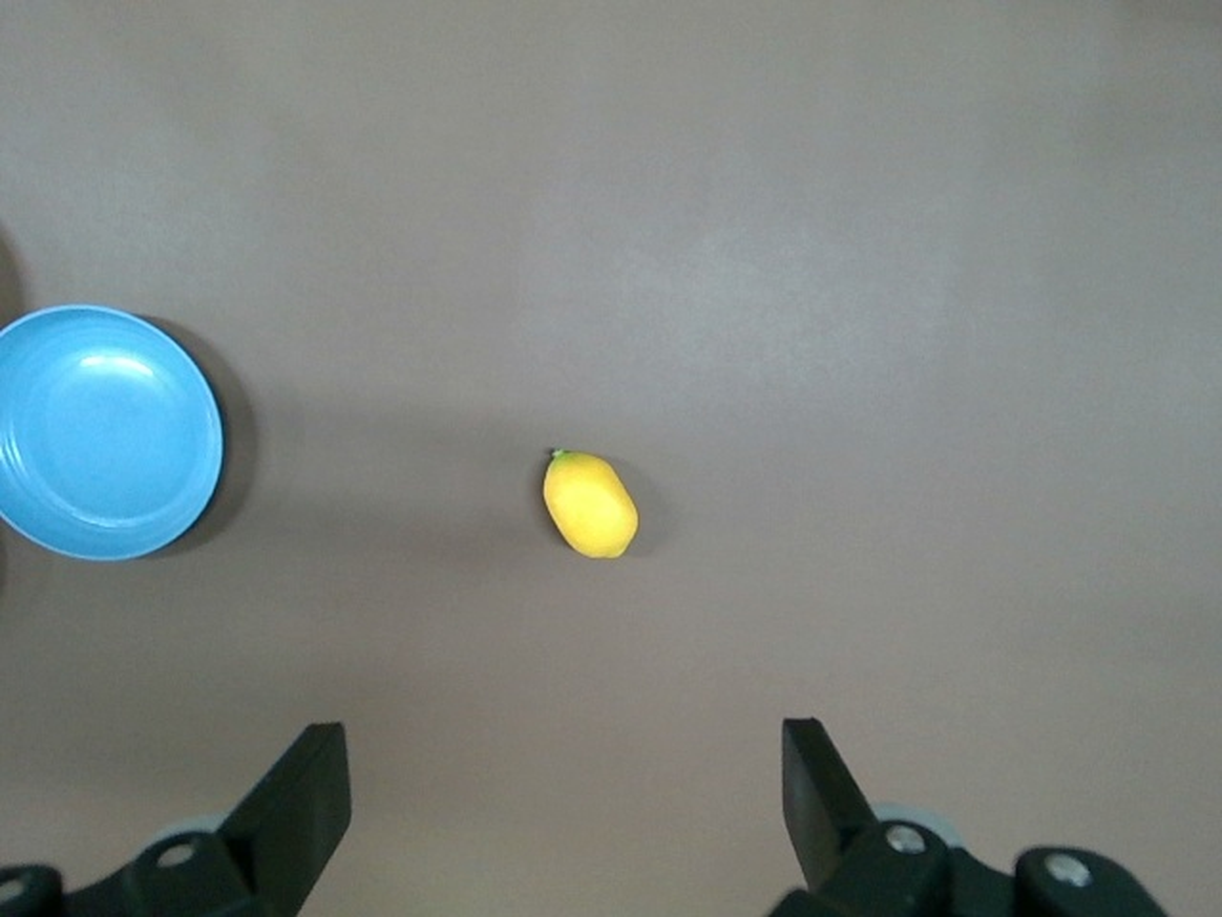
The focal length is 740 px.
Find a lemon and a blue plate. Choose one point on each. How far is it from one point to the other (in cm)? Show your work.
Lemon: at (592, 507), depth ~ 53.8 cm
Blue plate: at (111, 444), depth ~ 57.5 cm
Offset across the image ~ 38.2 cm
Depth offset = 57.5 - 53.8 = 3.7 cm
Straight-line distance = sqrt(offset across the image**2 + depth offset**2) = sqrt(38.2**2 + 3.7**2) = 38.4 cm
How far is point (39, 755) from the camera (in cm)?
62.2
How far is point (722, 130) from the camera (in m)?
0.56
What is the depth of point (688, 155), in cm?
55.8
